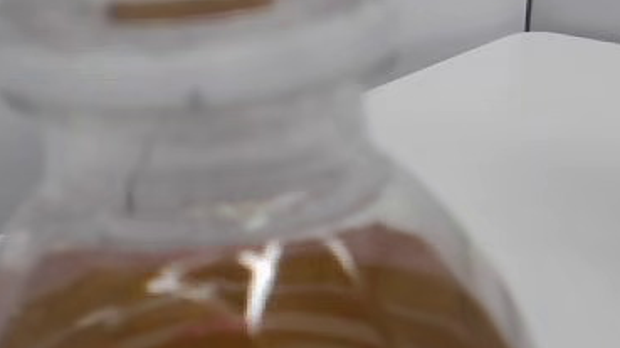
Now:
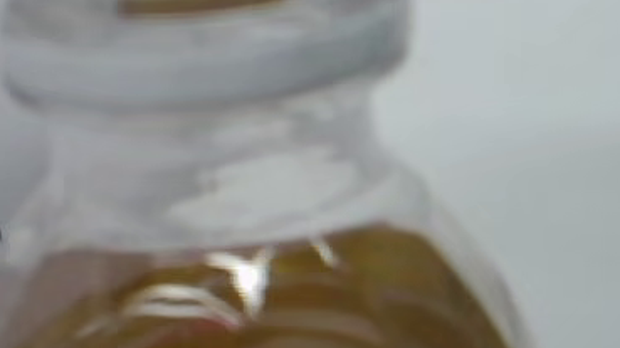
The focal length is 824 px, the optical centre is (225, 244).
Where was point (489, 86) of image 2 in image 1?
out of view
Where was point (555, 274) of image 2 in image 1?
out of view
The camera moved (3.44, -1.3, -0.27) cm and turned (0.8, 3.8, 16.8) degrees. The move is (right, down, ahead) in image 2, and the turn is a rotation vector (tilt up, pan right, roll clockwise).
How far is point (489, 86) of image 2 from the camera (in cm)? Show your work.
Match in image 1: out of view, so can't triangulate
Depth ≈ 47.4 cm
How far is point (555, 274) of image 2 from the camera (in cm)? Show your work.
Match in image 1: out of view, so can't triangulate
Depth ≈ 32.3 cm
